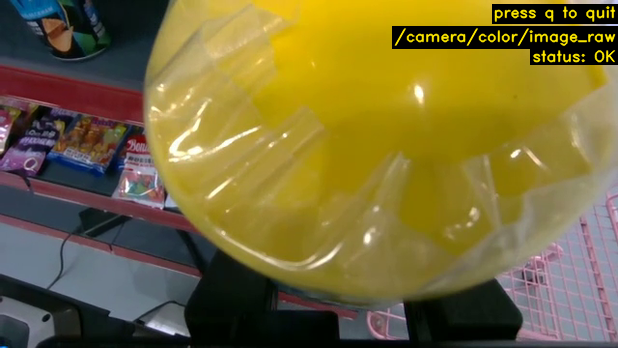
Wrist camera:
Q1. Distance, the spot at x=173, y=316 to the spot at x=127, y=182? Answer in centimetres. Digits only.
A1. 56

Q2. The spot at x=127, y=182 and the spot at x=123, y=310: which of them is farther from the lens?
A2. spot at x=123, y=310

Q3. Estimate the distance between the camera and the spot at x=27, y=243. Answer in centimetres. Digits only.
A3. 118

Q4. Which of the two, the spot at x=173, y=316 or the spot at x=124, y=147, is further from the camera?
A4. spot at x=173, y=316

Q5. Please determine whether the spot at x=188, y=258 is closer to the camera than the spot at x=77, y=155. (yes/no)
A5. No.

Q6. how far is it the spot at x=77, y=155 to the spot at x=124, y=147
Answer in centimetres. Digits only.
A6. 10

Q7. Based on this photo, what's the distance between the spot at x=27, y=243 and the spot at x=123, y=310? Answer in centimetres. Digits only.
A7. 46

